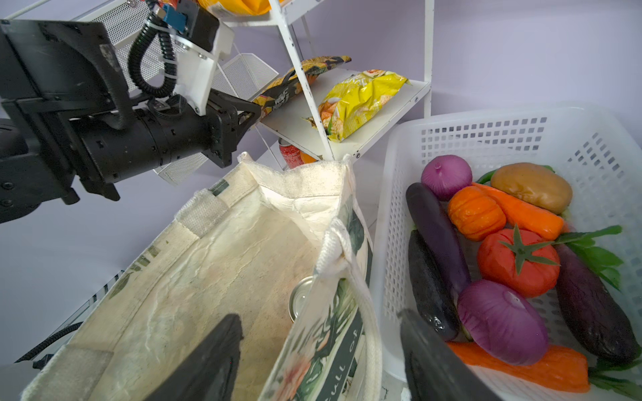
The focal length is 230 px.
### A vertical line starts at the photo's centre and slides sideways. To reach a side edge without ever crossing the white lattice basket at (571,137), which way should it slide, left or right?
left

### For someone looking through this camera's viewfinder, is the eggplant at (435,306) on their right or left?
right

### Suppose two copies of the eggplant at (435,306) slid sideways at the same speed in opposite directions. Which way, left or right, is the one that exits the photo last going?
left

